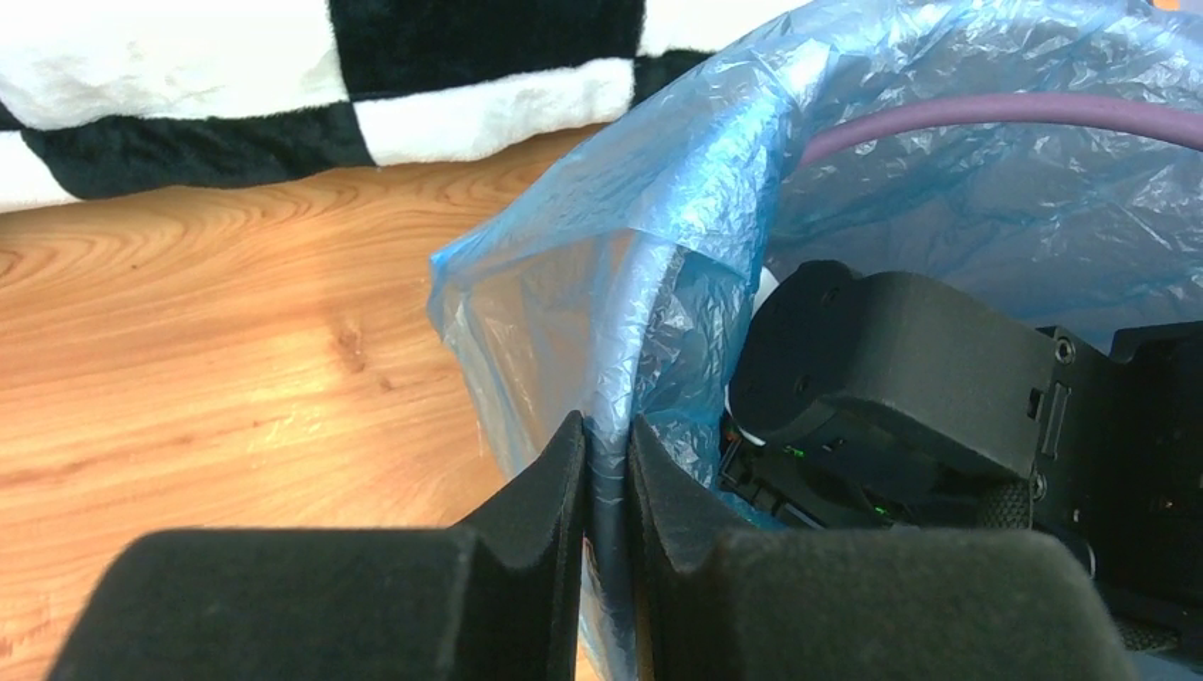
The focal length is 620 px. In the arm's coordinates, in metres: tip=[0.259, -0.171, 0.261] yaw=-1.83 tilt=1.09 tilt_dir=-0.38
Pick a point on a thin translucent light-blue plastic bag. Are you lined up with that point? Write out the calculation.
Thin translucent light-blue plastic bag: pixel (590, 298)
Spot straight below the gripper: (609, 422)
Gap right in the picture ≈ -0.009 m
Gap up in the picture ≈ 0.026 m
Picture right, in the arm's axes = (cos(yaw), sin(yaw)) = (cos(-1.83), sin(-1.83)) = (-0.256, -0.967)
Picture up, in the arm's axes = (-sin(yaw), cos(yaw)) = (0.967, -0.256)
Move = gap right × picture right + gap up × picture up = -0.009 × (-0.256, -0.967) + 0.026 × (0.967, -0.256) = (0.027, 0.002) m
New position = tip + move = (0.259, -0.171) + (0.027, 0.002) = (0.286, -0.169) m
Distance to move = √(0.027² + 0.002²) = 0.027 m
Lined up (within 0.02 m)? 0.027 ≥ 0.02, so no
